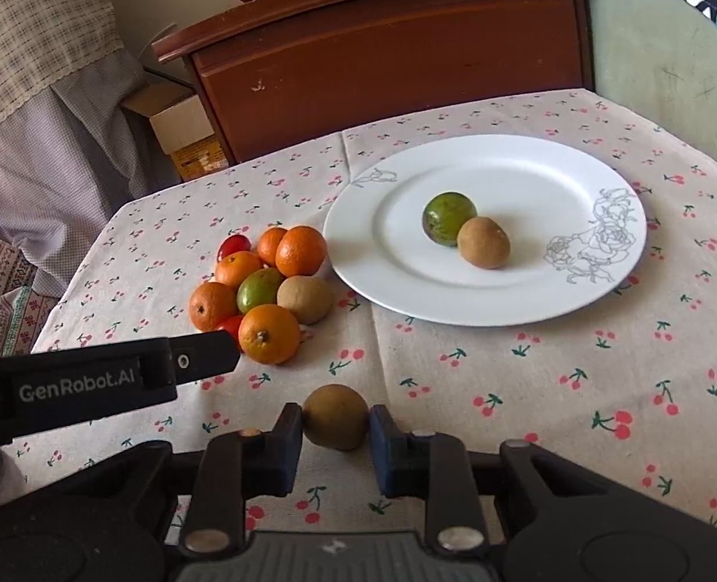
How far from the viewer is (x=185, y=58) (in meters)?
0.403

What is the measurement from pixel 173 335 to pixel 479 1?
1.388 ft

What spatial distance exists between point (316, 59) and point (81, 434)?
405 millimetres

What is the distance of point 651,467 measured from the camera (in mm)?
125

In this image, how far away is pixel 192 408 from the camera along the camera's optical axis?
208 millimetres

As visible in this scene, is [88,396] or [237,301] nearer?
[88,396]

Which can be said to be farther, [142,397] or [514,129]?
[514,129]

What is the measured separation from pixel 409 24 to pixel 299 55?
11.9 centimetres

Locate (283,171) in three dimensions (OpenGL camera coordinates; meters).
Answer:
(-0.071, 0.116, -0.400)

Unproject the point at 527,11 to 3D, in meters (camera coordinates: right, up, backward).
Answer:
(0.182, 0.297, -0.362)

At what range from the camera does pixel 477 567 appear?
49mm

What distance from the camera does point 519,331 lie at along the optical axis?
19.3 cm

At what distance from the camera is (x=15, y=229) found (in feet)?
1.664

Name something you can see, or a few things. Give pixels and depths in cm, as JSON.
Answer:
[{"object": "white plate", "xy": [484, 155], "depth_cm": 31.0}]

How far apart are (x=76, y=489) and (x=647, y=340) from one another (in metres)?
0.217

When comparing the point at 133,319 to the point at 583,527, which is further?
the point at 133,319

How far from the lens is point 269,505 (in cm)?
15.7

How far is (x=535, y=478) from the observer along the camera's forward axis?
0.071 metres
